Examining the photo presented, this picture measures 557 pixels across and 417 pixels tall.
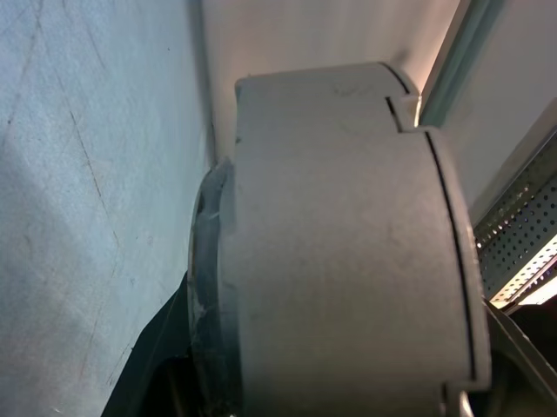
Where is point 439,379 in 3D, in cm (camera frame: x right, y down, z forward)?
(2.7, 2.8, 5.7)

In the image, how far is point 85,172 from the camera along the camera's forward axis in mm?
199

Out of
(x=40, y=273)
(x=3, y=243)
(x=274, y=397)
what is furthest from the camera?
(x=40, y=273)

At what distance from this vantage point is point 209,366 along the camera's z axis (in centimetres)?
6.3

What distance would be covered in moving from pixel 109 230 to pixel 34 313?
8.7 centimetres

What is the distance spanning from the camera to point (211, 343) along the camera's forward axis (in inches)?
2.43

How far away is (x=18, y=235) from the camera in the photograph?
0.466ft

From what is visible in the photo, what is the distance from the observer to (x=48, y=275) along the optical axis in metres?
0.16

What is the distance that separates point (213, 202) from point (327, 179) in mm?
22

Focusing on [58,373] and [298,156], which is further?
[58,373]

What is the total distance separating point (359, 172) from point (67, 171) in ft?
0.57

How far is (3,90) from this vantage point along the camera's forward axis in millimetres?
134

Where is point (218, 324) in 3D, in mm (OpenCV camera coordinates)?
(-11, 20, 61)

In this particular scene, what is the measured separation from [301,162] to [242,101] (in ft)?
0.07

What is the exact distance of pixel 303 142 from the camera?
0.06 meters

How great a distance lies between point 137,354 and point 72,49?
0.18 m

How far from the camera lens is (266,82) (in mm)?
76

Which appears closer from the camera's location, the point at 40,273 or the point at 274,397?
the point at 274,397

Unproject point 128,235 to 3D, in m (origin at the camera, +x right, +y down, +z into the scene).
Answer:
(-0.116, 0.019, 0.264)

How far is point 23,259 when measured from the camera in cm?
14.5

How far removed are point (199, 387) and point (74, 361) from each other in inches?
6.18

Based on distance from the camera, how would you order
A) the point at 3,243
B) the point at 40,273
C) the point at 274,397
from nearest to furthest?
the point at 274,397 < the point at 3,243 < the point at 40,273

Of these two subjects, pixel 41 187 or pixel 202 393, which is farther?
pixel 41 187
